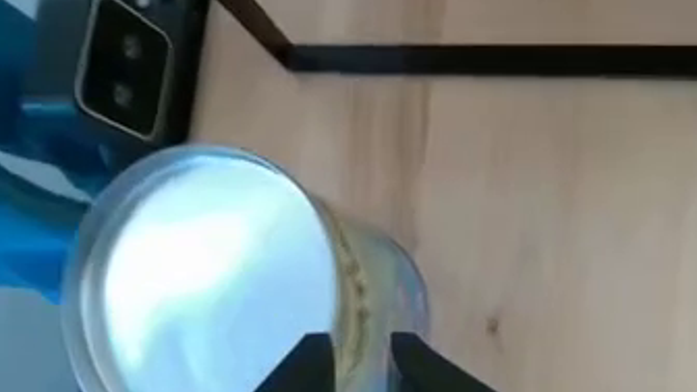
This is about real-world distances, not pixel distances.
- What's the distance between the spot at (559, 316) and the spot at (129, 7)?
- about 18.2 cm
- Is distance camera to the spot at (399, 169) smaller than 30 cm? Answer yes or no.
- yes
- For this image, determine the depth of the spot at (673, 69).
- about 21.5 cm
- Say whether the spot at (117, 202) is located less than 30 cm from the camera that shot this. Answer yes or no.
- yes
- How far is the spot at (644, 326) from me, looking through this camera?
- about 20.2 cm
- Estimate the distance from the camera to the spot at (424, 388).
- about 8.5 cm
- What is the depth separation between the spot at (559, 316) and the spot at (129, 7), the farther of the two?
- about 3.4 cm
